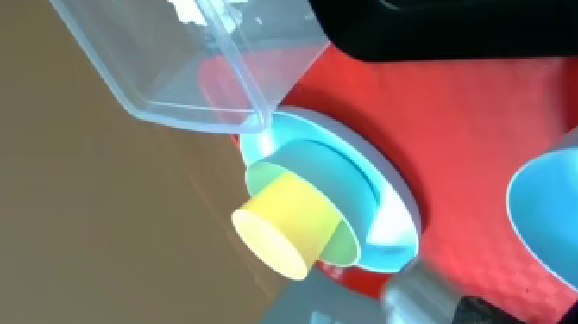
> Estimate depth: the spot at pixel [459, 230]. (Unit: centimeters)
45.6 cm.
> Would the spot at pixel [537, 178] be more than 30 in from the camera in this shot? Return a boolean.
False
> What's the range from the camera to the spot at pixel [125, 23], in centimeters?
42.5 cm.
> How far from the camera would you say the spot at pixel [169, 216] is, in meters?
0.759 m.
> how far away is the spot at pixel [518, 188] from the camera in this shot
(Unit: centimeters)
32.5 cm.
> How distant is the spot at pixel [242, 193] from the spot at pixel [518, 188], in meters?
0.397 m.
